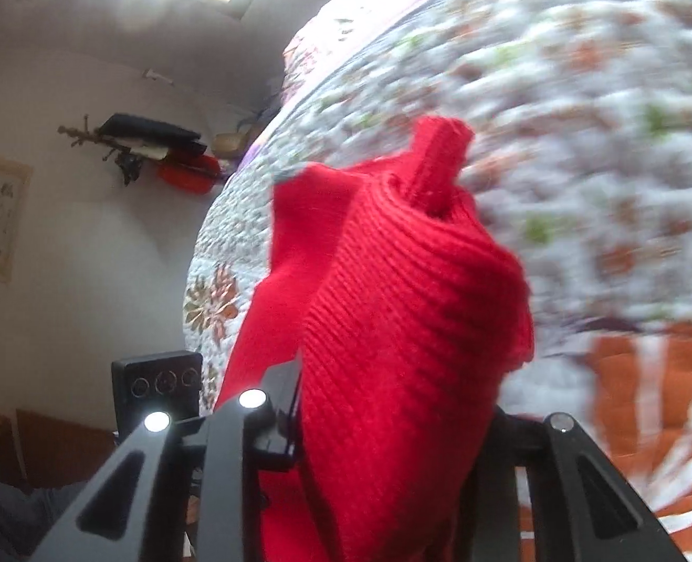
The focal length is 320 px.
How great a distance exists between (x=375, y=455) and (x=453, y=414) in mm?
22

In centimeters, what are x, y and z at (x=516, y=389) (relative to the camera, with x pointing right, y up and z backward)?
(7.9, -5.2, -13.0)

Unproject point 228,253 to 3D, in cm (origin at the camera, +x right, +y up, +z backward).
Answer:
(-22.0, 4.9, -57.4)

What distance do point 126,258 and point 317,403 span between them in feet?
7.657

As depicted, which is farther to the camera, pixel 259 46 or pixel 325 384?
pixel 259 46

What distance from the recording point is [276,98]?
2.123 meters

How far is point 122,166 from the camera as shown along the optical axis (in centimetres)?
168.6

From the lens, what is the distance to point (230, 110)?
2353mm

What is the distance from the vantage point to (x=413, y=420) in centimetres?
6.7

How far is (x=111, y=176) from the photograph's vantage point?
171.3 cm

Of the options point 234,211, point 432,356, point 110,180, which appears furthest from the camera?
point 110,180

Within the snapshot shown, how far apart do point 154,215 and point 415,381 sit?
2.426 meters

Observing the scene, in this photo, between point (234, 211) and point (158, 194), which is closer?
point (234, 211)

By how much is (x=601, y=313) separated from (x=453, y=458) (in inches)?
3.52

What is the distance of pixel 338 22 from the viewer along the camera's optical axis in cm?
87.2

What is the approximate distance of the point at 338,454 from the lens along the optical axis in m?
0.079

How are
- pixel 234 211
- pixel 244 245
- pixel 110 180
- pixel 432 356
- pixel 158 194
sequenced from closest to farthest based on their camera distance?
pixel 432 356, pixel 244 245, pixel 234 211, pixel 110 180, pixel 158 194

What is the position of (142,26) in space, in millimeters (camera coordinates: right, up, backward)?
(-1446, 1702, -1339)

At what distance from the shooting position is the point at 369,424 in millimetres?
75

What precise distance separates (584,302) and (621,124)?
76 millimetres

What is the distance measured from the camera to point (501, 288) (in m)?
0.064

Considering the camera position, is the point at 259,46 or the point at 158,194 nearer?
the point at 259,46

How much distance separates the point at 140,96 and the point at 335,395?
2.695 meters
